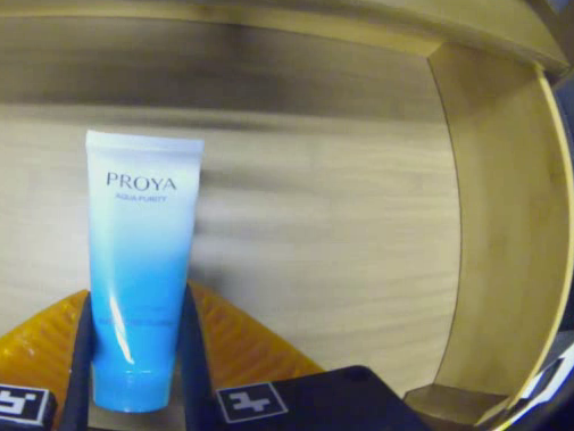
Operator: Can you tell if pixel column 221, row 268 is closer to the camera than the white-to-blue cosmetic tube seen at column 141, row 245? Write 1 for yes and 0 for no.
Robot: 0
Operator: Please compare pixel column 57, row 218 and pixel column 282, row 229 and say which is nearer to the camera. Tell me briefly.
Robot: pixel column 57, row 218
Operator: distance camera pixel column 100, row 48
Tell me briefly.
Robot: Looks like 18.8 centimeters.
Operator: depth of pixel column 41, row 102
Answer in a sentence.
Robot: I'd estimate 17.1 centimeters.
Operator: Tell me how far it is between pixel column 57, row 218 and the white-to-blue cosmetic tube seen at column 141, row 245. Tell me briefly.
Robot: Approximately 8.6 centimeters.
